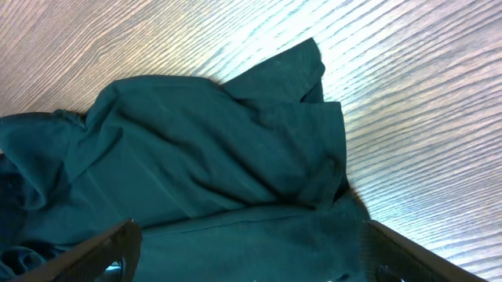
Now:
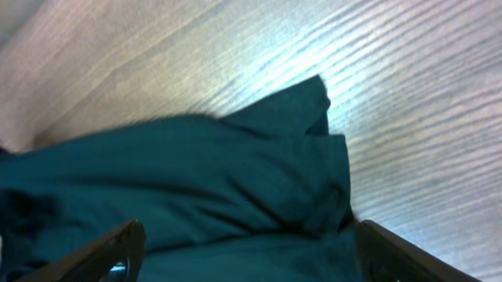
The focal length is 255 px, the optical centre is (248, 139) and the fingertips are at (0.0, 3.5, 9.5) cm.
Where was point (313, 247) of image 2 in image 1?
[308, 217]
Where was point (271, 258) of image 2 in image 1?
[266, 229]
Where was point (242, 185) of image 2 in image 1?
[236, 157]
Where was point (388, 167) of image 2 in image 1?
[384, 134]
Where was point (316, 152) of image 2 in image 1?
[311, 120]
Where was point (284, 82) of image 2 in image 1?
[275, 47]
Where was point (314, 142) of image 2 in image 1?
[309, 111]
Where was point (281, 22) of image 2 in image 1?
out of view
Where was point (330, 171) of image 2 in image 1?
[326, 140]
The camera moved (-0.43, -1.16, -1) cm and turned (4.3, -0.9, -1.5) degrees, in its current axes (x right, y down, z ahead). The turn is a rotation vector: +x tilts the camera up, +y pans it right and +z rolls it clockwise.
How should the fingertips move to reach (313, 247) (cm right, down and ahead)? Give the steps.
Match in image 1: (308, 217)
Lens distortion: small
Corrected for the turn = (308, 217) rotated by (-4.3, 0.9, 1.5) degrees = (312, 240)
Disparity in y = 240 - 247 = -7 px, too small to triangulate
Estimated depth: about 27.1 cm
Right of the camera = (x - centre x) * depth / focal length = (313 - 248) * 27.1 / 255 = 6.9 cm
Down from the camera = (y - centre y) * depth / focal length = (247 - 139) * 27.1 / 255 = 11.5 cm
From the fingertips = (right, down, depth) - fingertips = (6.9, 11.5, 27.1) - (0.0, 3.5, 9.5) = (6.9, 8.0, 17.6) cm
Would closing now pinch that exact spot? no
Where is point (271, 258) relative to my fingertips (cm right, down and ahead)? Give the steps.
Match in image 1: (266, 229)
Lens distortion: small
Corrected for the turn = (266, 229) rotated by (-4.3, 0.9, 1.5) degrees = (268, 252)
Disparity in y = 252 - 258 = -6 px, too small to triangulate
Estimated depth: about 28.6 cm
Right of the camera = (x - centre x) * depth / focal length = (271 - 248) * 28.6 / 255 = 2.6 cm
Down from the camera = (y - centre y) * depth / focal length = (258 - 139) * 28.6 / 255 = 13.3 cm
From the fingertips = (right, down, depth) - fingertips = (2.6, 13.3, 28.6) - (0.0, 3.5, 9.5) = (2.6, 9.8, 19.1) cm
Would closing now pinch that exact spot? no
